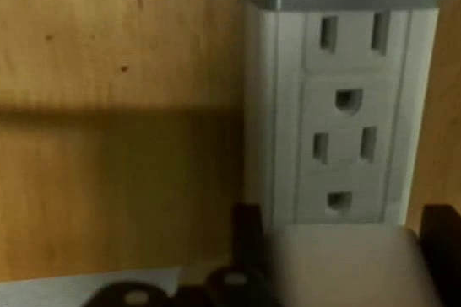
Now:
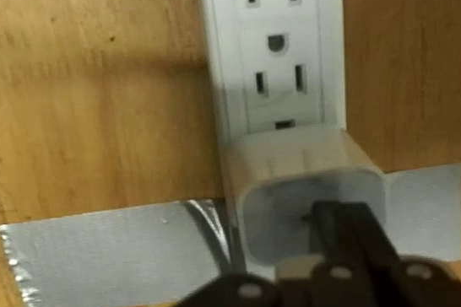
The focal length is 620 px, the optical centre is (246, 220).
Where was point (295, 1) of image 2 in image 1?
[376, 50]
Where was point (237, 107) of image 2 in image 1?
[287, 173]
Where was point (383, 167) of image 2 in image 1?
hidden
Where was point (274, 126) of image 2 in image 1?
[327, 199]
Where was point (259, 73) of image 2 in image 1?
[319, 134]
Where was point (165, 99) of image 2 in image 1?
[182, 147]
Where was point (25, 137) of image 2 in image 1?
out of view
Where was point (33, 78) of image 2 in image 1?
[15, 110]
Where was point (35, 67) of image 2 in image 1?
[18, 97]
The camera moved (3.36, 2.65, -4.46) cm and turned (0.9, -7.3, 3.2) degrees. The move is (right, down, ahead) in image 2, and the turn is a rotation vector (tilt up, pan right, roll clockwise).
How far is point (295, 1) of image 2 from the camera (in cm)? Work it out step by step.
Match in image 1: (376, 50)
Lens distortion: small
Corrected for the turn = (376, 50) rotated by (-0.9, 7.3, -3.2) degrees = (450, 45)
Parallax in x = 450 - 295 = 155 px
Pixels from centre = 450 - 246 = 204 px
Depth = (focal length * move right - pixels from centre * move ahead) / parallax = (620 * 3.36 - 204 * (-4.46)) / 155 = (2083.2 - (-909.84)) / 155 = 2993.04 / 155 = 19.3 cm
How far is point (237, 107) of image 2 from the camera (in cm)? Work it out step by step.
Match in image 1: (287, 173)
Lens distortion: small
Corrected for the turn = (287, 173) rotated by (-0.9, 7.3, -3.2) degrees = (365, 178)
Parallax in x = 365 - 237 = 128 px
Pixels from centre = 365 - 246 = 119 px
Depth = (focal length * move right - pixels from centre * move ahead) / parallax = (620 * 3.36 - 119 * (-4.46)) / 128 = (2083.2 - (-530.74)) / 128 = 2613.94 / 128 = 20.4 cm
